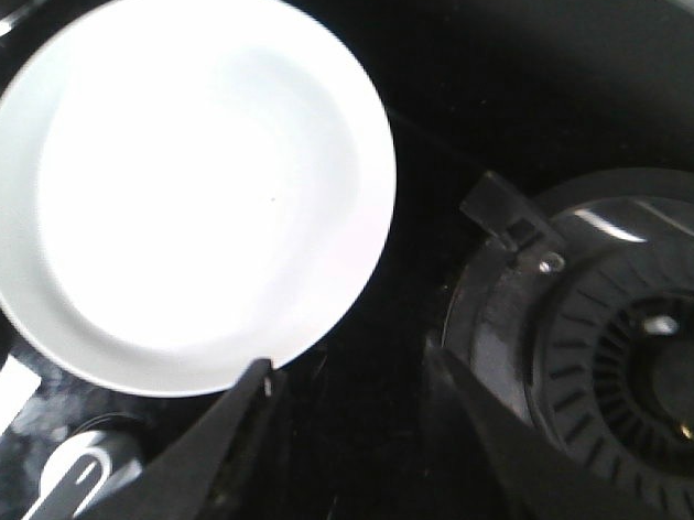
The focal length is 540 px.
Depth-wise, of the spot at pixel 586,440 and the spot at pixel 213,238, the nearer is the spot at pixel 586,440.
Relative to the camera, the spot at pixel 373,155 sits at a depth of 9.1 in.
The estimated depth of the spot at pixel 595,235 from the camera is 9.2 in.
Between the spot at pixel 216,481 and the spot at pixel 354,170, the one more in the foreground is the spot at pixel 216,481.
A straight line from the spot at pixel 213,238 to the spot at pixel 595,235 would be 6.5 in long.
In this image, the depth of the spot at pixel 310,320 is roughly 8.9 in.
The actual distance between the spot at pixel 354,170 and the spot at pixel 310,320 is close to 2.6 in.
